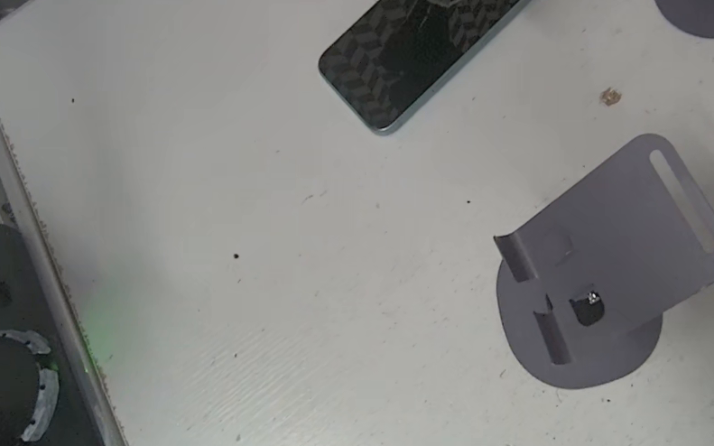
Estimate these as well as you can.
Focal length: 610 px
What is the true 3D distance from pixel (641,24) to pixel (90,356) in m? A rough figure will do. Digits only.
0.38
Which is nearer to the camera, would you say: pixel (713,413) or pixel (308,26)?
pixel (713,413)
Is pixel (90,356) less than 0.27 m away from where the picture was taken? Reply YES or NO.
NO
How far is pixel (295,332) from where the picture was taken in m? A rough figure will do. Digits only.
0.35
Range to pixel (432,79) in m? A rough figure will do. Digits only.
0.36
